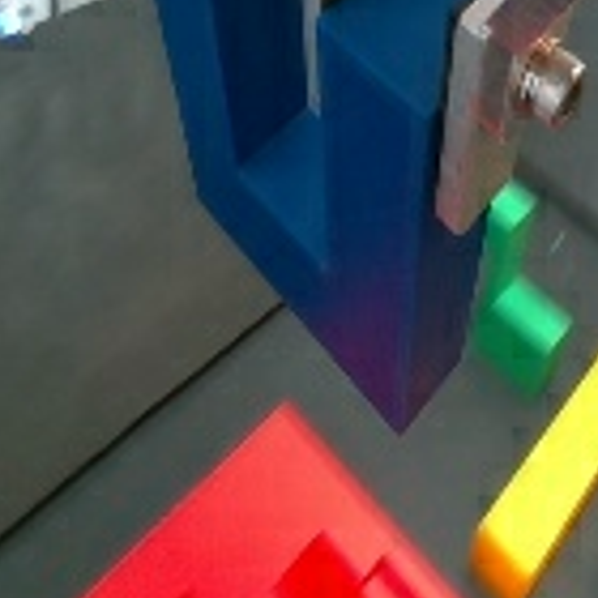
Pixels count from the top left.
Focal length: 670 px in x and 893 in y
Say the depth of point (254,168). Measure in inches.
8.1 inches
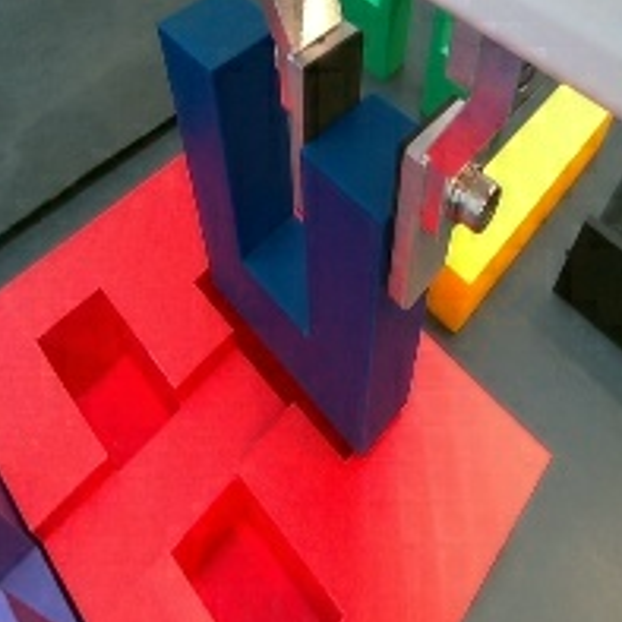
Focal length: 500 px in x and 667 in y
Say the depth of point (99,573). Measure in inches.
7.7 inches
